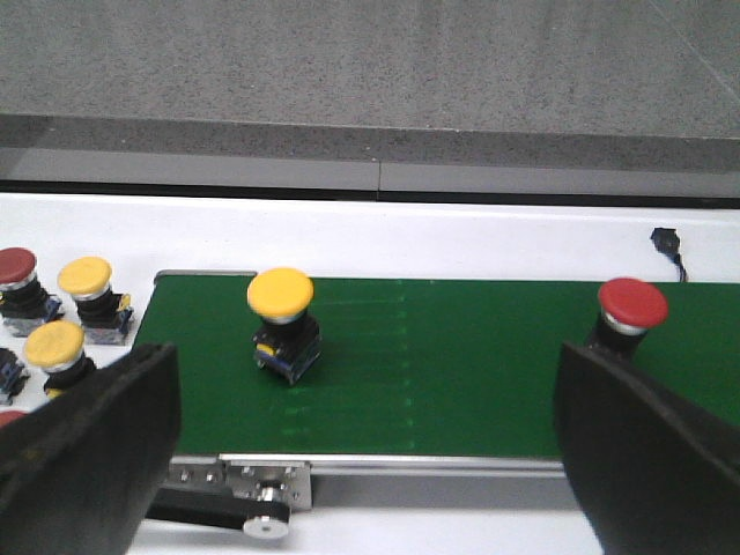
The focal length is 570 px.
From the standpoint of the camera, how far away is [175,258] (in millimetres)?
546

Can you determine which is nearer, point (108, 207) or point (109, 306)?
point (109, 306)

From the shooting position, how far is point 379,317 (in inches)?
16.36

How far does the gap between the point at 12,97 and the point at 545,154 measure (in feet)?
1.754

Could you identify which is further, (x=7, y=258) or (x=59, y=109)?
(x=59, y=109)

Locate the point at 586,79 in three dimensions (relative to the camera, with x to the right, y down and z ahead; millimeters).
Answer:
(237, -190, 627)

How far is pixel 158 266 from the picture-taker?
53.8 cm

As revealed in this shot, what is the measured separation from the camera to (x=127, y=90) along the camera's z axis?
0.586m

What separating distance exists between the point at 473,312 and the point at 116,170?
1.355 feet

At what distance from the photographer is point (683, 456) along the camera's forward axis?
0.233ft

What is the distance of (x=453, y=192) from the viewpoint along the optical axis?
2.020 feet

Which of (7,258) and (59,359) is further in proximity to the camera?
(7,258)

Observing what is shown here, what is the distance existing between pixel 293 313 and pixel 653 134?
0.409 meters

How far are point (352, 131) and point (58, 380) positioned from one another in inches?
12.89

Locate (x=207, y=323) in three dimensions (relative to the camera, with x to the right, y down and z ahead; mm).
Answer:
(-117, 51, 408)

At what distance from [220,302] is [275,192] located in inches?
8.78

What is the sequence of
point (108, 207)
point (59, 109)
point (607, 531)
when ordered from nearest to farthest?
1. point (607, 531)
2. point (59, 109)
3. point (108, 207)

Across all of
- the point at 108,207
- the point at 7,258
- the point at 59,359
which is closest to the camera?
the point at 59,359

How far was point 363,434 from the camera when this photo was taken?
0.349 m

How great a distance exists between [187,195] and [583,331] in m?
0.427

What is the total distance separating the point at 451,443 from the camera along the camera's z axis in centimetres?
34.5

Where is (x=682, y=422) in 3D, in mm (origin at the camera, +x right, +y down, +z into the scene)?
(40, 22, 73)

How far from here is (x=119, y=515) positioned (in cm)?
8.0
